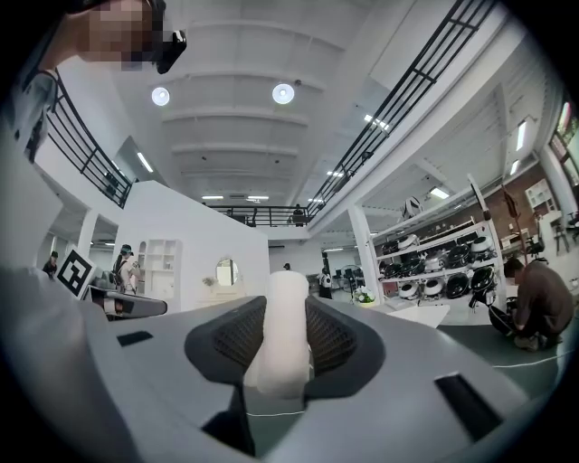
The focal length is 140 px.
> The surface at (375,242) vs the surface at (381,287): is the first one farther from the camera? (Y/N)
Y
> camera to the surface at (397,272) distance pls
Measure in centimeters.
195
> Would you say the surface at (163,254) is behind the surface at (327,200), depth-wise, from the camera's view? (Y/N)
N
